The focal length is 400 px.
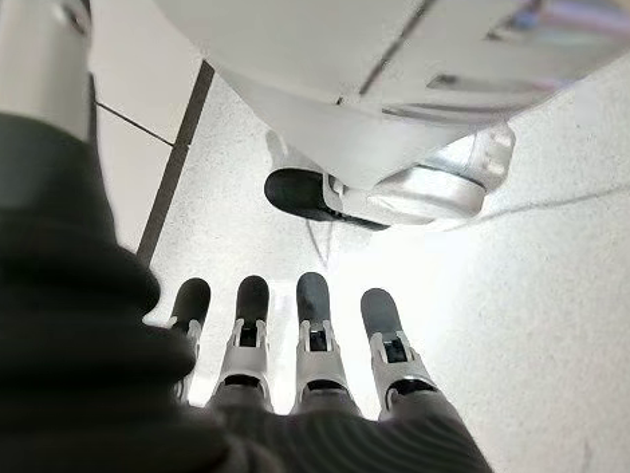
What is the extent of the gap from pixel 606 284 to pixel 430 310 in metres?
0.230

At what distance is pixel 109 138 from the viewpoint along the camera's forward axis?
379 mm

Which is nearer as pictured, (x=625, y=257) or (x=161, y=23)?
(x=161, y=23)

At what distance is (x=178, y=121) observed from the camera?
50.8 centimetres

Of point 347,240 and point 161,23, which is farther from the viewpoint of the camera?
point 347,240

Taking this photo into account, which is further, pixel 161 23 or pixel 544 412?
pixel 544 412

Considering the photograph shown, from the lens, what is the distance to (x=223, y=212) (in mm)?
600

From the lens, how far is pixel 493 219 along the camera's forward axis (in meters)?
0.586

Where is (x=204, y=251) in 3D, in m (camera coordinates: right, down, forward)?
(-0.173, 0.023, 0.597)

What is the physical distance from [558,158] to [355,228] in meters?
0.283

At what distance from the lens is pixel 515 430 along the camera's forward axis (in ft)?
1.919

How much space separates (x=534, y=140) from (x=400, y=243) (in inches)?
8.83

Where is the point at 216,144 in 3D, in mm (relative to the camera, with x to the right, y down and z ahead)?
(-155, -145, 604)

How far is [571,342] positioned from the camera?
1.930 ft

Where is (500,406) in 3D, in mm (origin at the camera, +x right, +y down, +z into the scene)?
(253, 236, 587)

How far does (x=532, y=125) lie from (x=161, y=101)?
493 millimetres

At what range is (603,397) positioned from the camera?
1.917 feet

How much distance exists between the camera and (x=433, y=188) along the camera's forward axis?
0.902 ft

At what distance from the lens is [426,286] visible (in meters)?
0.591

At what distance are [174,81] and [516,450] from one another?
2.199 ft

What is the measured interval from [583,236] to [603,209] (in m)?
0.044
